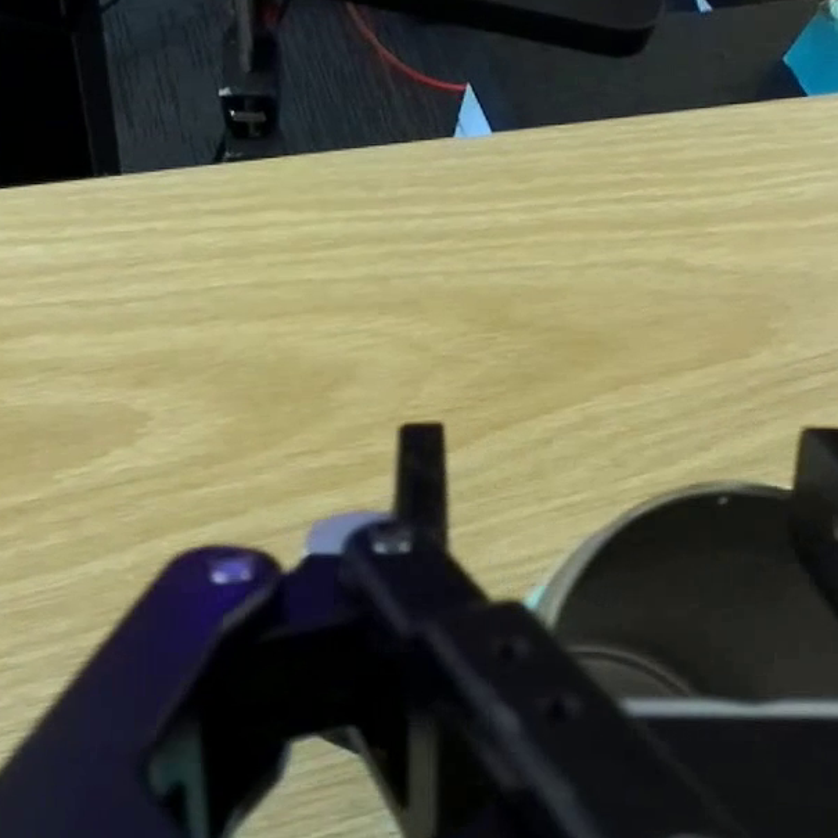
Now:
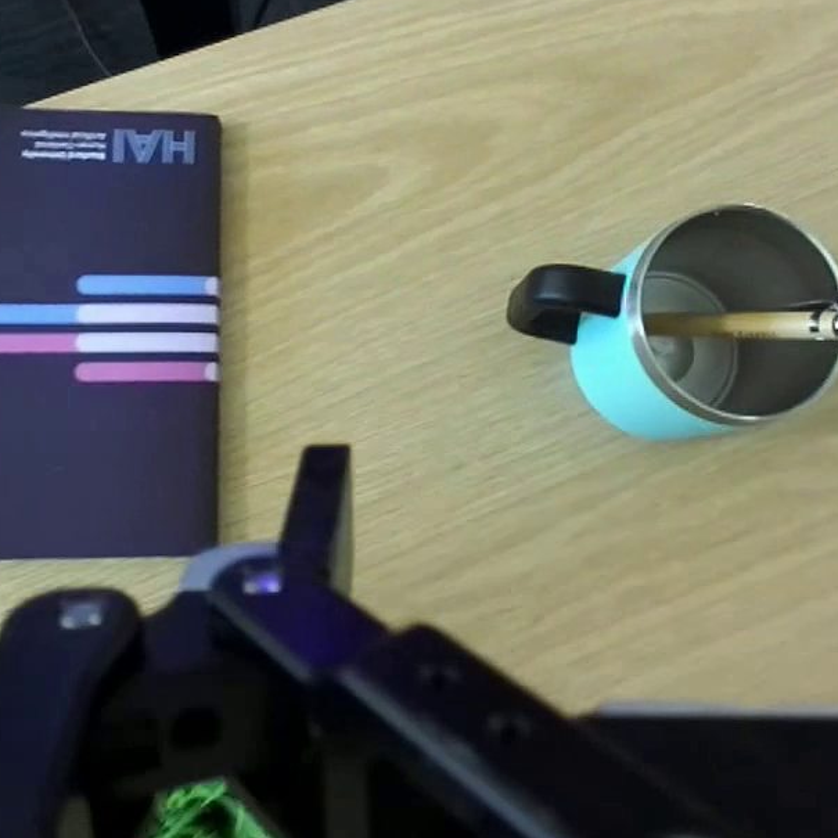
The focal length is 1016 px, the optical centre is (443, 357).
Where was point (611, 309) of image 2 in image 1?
hidden
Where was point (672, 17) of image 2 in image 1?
[642, 261]
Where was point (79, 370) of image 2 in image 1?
out of view
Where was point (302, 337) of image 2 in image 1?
out of view
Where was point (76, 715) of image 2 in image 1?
on the gripper
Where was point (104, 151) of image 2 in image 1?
out of view
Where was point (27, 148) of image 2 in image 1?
out of view
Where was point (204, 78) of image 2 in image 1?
out of view
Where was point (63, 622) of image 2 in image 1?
on the gripper
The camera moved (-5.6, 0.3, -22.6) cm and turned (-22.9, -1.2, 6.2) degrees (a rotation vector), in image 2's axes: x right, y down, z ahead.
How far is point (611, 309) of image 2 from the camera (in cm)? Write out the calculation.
Same point in image 1: hidden, so can't triangulate
Estimated depth ≈ 40.9 cm
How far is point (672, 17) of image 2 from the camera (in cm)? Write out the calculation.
Same point in image 1: (642, 261)
Lens distortion: small
Corrected for the turn = (642, 261) rotated by (22.9, 1.2, -6.2) degrees = (656, -218)
Parallax in y = -218 − 17 = -235 px
Pixels from centre = -218 − 357 = -575 px
Depth = (focal length × move down − pixels from centre × move ahead) ÷ parallax = (1016 × 0.3 − (-575) × (-22.6)) ÷ (-235) = (304.8 − 12995) ÷ (-235) = -12690.2 ÷ (-235) = 54.0 cm
